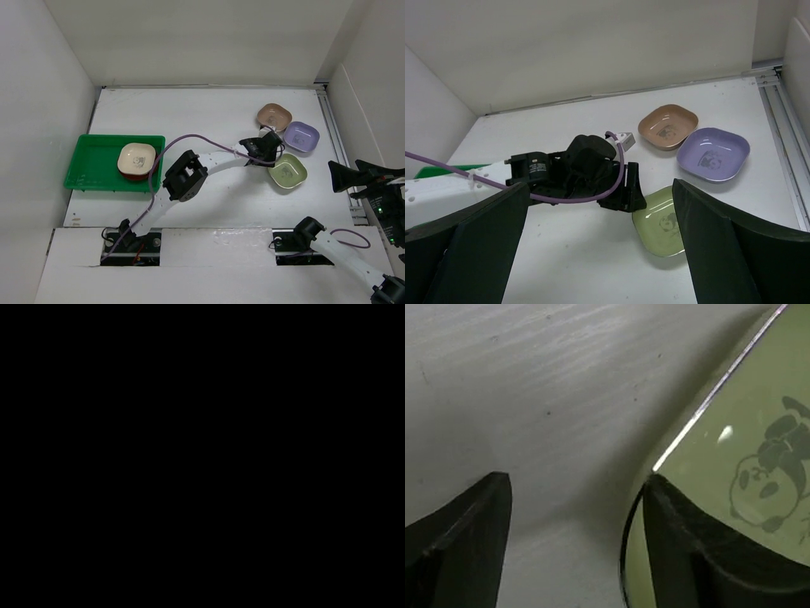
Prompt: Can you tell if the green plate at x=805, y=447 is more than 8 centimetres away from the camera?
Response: Yes

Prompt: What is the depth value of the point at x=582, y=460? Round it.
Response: 15 centimetres

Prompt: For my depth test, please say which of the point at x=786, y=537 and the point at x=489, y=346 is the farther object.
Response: The point at x=786, y=537

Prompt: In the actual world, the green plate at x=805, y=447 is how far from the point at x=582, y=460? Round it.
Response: 8 centimetres

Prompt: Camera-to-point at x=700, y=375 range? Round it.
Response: 16 centimetres

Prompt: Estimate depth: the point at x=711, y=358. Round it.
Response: 16 centimetres

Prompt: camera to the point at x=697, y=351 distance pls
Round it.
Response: 15 centimetres

